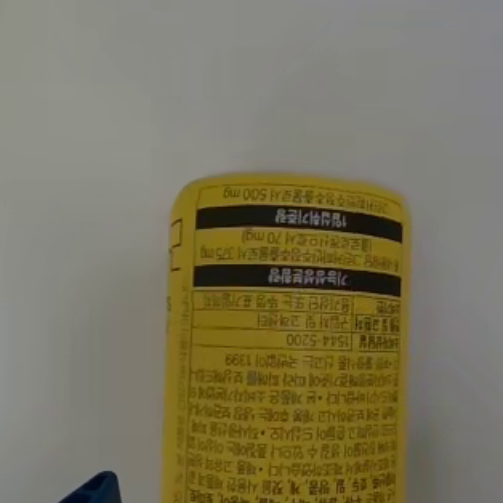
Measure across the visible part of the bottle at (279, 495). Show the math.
Physical size ≈ 5.8 cm
Edge pixels: (162, 493), (402, 499)
Size in the image = √((402 - 162)² + (499 - 493)²) = 240 px
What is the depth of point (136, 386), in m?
0.203
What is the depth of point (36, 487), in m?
0.203
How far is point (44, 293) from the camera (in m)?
0.206
